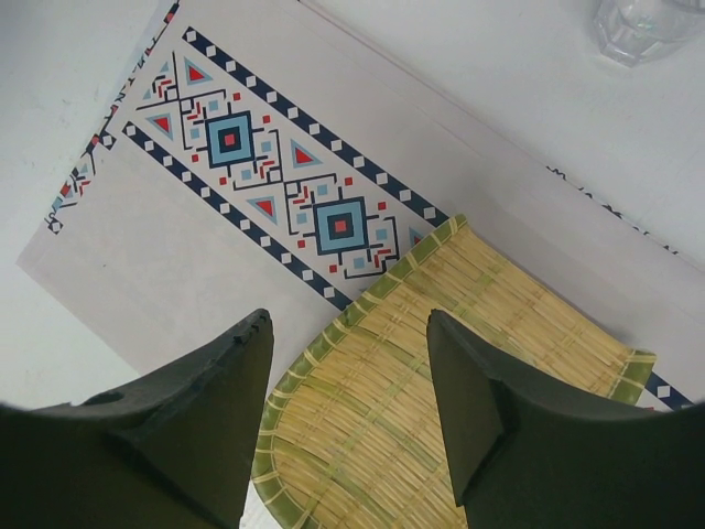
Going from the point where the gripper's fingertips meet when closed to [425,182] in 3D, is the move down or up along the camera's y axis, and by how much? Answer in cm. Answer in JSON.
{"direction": "up", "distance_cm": 7.0}

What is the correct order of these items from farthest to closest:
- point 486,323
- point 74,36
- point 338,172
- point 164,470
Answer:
point 74,36, point 338,172, point 486,323, point 164,470

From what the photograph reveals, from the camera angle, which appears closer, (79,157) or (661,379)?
(661,379)

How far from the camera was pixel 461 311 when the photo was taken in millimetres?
242

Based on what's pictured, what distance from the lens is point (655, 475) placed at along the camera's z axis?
43 mm

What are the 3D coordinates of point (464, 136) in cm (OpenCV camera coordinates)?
(6.6, -7.9, 25.7)

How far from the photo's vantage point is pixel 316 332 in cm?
28.1

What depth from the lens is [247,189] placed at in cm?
28.7

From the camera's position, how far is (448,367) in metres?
0.12

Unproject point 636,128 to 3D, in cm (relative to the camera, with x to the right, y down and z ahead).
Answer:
(15.8, -7.8, 23.8)

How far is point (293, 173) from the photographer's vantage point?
280 millimetres

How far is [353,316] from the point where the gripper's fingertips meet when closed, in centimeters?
9.4

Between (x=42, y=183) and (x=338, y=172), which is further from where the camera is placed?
(x=42, y=183)

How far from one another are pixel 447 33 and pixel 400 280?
0.15 meters

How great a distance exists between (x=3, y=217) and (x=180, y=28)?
20.2cm

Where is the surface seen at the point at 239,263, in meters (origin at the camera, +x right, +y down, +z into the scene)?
(-0.078, -0.002, 0.290)

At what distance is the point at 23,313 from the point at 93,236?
3.52 inches

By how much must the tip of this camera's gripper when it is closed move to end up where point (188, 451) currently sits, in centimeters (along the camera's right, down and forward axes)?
(-2.7, 1.4, -7.6)

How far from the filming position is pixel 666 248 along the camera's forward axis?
23.8 cm

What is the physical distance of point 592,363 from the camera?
22.5 cm

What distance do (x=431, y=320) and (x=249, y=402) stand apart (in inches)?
2.55

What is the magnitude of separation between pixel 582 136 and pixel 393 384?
0.598ft

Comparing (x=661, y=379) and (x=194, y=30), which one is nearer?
(x=661, y=379)

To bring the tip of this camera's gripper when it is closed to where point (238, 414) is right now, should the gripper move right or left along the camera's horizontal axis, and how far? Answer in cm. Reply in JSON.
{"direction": "left", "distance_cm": 2.7}

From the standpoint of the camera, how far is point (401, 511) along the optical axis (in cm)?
26.5

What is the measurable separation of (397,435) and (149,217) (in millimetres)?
225

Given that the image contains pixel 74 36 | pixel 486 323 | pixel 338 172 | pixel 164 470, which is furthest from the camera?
pixel 74 36
